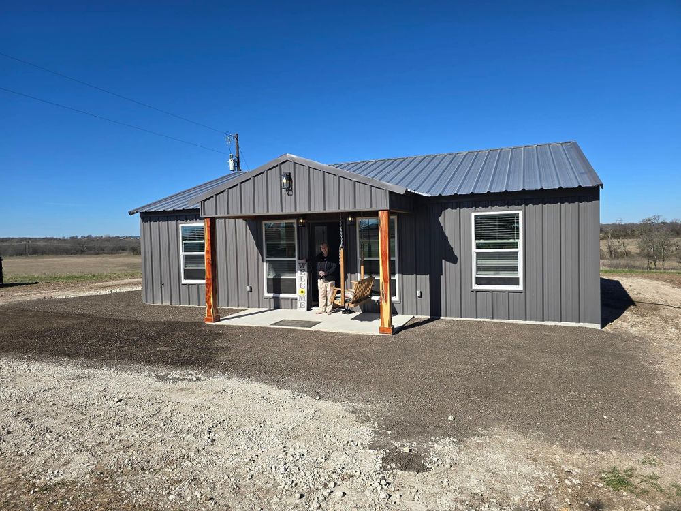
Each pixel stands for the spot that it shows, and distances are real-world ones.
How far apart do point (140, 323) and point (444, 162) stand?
8.32 metres

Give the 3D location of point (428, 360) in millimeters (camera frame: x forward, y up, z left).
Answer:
(6172, -1464, -1227)

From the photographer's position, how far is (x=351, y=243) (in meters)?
10.2

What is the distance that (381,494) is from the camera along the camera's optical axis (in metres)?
2.93

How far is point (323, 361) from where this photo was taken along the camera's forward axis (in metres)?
6.20

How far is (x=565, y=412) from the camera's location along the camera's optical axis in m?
4.28

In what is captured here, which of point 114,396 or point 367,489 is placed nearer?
point 367,489

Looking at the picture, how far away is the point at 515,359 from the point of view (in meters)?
6.17

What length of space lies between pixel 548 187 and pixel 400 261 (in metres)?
3.26

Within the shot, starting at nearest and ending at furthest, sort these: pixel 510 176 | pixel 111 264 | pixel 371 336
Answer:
pixel 371 336 < pixel 510 176 < pixel 111 264

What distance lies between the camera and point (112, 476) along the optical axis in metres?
3.19

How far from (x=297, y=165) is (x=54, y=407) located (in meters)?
5.46

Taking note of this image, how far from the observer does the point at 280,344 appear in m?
7.23

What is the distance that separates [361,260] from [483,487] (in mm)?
7266

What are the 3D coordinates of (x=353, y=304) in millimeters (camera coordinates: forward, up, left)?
(8656, -963, -259)

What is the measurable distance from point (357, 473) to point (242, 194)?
6.59 m

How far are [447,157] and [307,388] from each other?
9.02 m

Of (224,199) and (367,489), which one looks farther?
(224,199)

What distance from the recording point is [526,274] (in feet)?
28.7

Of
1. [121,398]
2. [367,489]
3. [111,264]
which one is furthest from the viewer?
[111,264]

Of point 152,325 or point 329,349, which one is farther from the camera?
point 152,325

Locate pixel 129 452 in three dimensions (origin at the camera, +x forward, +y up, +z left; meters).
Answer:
(3.56, -1.58, 1.70)

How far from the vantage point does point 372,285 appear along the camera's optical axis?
959 cm
